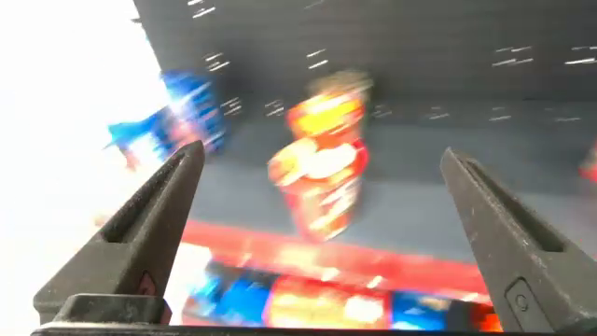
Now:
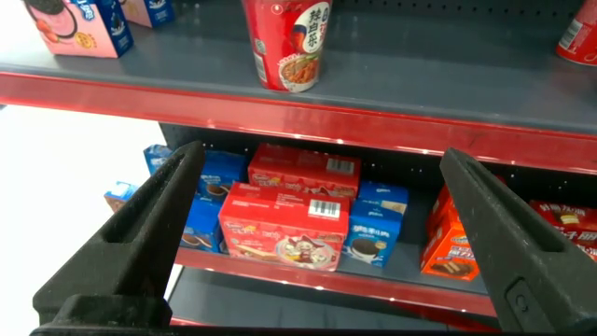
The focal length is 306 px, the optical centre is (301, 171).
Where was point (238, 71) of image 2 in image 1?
[281, 209]
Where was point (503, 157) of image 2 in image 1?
hidden
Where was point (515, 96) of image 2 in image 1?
hidden
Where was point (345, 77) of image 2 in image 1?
[375, 215]
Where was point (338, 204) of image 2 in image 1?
[378, 300]
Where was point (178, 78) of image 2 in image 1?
[232, 219]
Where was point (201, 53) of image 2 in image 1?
[250, 186]
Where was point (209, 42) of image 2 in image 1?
[257, 171]
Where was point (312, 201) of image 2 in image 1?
[353, 295]
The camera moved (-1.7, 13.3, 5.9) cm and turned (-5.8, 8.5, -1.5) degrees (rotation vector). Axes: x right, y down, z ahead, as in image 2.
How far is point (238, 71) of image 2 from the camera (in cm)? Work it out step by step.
Same point in image 1: (281, 209)
Lens distortion: small
With the camera's turn undone = (281, 209) rotated by (5.8, -8.5, 1.5) degrees = (234, 177)
Parallax in y = 177 - 71 = 106 px
Pixels from centre = 177 - 171 = 6 px
Depth = (focal length * move down - pixels from centre * move ahead) / parallax = (306 * 13.3 - 6 * 5.9) / 106 = (4069.8 - 35.4) / 106 = 4034.4 / 106 = 38.1 cm
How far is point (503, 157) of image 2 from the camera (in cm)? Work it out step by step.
Same point in image 1: hidden, so can't triangulate
Estimated depth ~ 33.6 cm
